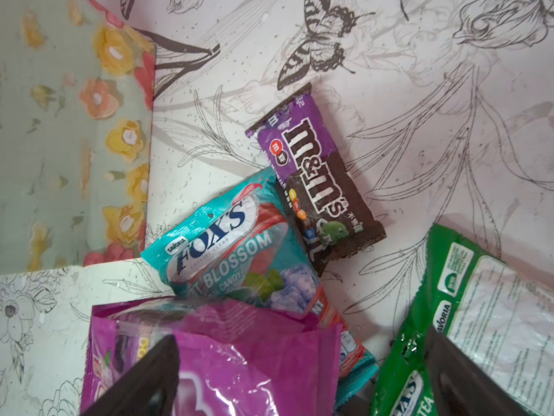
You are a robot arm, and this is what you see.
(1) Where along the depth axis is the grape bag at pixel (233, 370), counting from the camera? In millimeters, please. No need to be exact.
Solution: 121 millimetres
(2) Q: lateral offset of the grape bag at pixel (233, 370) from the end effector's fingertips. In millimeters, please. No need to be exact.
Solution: left by 30 millimetres
